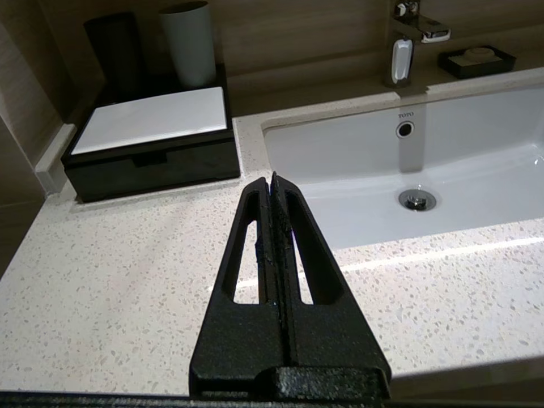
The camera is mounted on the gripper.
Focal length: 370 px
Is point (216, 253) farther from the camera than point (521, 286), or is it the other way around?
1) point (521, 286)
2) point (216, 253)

2

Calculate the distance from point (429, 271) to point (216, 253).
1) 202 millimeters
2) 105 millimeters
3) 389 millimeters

1

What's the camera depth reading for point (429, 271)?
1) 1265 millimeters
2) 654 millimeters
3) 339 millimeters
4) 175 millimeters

3

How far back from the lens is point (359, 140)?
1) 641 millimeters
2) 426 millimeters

1

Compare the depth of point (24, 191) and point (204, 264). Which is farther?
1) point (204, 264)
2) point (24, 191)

2

